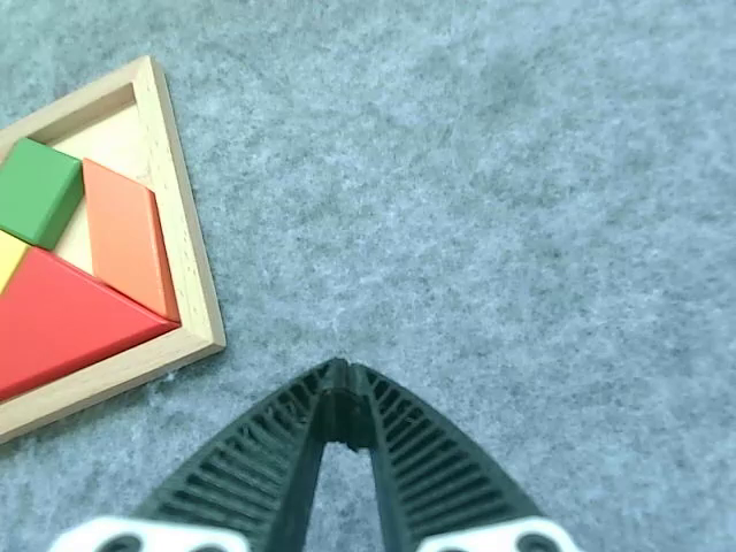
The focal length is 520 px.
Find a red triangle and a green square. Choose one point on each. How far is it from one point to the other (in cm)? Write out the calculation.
Red triangle: pixel (64, 321), depth: about 17.4 cm
Green square: pixel (41, 190), depth: about 19.1 cm
Difference across the image: about 5.0 cm
Depth difference = 19.1 - 17.4 = 1.7 cm
Straight-line distance = sqrt(difference across the image^2 + depth difference^2) = sqrt(5.0^2 + 1.7^2) = 5.3 cm
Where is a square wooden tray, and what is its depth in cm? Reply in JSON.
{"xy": [116, 121], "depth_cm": 20.3}
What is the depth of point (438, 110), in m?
0.17
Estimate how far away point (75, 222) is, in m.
0.19
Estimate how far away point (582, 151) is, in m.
0.15
